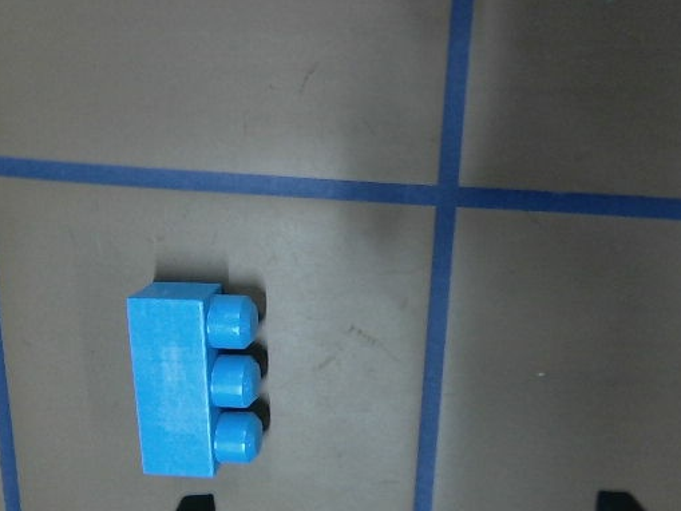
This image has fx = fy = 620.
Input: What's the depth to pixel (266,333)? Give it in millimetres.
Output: Around 326 mm.
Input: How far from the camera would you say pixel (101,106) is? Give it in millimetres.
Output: 309 mm from the camera.
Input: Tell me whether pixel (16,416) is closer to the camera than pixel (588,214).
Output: no
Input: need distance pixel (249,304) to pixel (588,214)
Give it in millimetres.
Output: Just about 168 mm.
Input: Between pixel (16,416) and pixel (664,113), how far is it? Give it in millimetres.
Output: It's about 373 mm.
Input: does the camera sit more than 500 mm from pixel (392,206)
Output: no
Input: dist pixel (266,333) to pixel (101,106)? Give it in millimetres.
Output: Roughly 139 mm in a straight line.
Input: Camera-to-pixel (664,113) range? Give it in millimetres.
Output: That's 277 mm.
